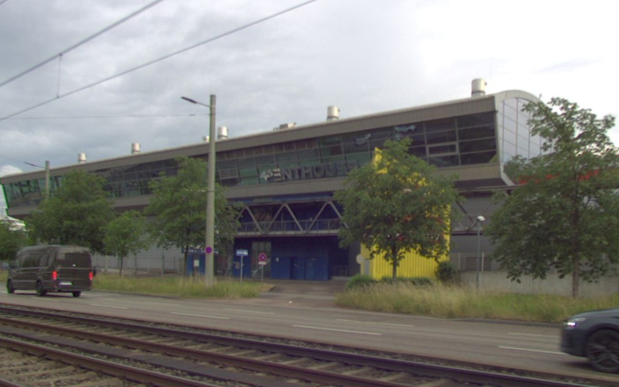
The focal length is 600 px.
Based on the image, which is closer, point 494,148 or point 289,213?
point 494,148

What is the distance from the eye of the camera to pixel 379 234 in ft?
84.1

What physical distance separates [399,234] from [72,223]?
3494 centimetres

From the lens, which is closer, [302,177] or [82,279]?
[82,279]

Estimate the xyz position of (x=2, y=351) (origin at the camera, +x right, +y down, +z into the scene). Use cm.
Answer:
(-530, 265, 1033)

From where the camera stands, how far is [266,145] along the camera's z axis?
63.7m

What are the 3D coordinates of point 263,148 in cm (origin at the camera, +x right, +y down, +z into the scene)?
(-486, -459, 6452)

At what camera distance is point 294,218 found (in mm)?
58376

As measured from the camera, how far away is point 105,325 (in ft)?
47.4

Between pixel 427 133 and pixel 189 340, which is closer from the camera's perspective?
pixel 189 340

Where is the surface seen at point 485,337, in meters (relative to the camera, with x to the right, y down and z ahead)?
(3.99, 3.16, 13.12)

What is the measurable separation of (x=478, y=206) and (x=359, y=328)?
132 ft

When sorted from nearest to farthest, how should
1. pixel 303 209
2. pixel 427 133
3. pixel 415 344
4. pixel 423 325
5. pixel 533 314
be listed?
1. pixel 415 344
2. pixel 423 325
3. pixel 533 314
4. pixel 427 133
5. pixel 303 209

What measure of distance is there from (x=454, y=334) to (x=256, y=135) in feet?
173

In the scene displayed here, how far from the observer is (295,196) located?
62798 mm

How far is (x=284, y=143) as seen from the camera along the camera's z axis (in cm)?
6238

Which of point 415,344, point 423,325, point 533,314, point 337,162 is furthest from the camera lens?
point 337,162

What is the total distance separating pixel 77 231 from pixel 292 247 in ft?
68.5

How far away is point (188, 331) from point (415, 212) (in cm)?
1498

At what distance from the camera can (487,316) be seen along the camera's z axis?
19.3m

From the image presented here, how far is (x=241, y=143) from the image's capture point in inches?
2595

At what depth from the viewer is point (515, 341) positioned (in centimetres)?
1264

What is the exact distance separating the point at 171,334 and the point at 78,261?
1869 centimetres
